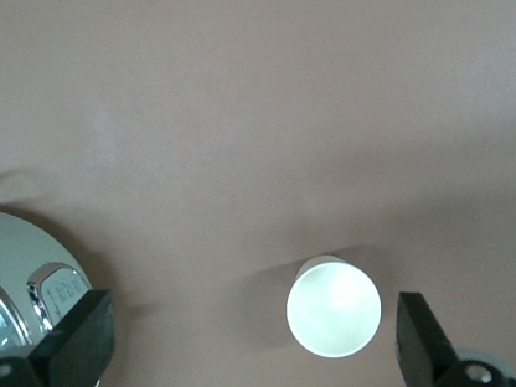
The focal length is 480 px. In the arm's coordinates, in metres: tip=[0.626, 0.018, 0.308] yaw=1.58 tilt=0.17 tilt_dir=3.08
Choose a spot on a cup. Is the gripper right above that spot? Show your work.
Cup: pixel (335, 299)
Going straight down, the gripper lands at: (272, 226)
Error right in the image ≈ 0.052 m
Error up in the image ≈ -0.053 m
Image right, in the arm's axes = (cos(yaw), sin(yaw)) = (cos(1.58), sin(1.58)) = (-0.009, 1.000)
Image up, in the arm's axes = (-sin(yaw), cos(yaw)) = (-1.000, -0.009)
Move = error right * image right + error up * image up = 0.052 * (-0.009, 1.000) + (-0.053) * (-1.000, -0.009) = (0.053, 0.052) m
Target = tip + move = (0.626, 0.018) + (0.053, 0.052) = (0.679, 0.070) m
Length of the move = sqrt(0.053^2 + 0.052^2) = 0.074 m
Lined up (within 0.02 m)? 0.074 >= 0.02, so no
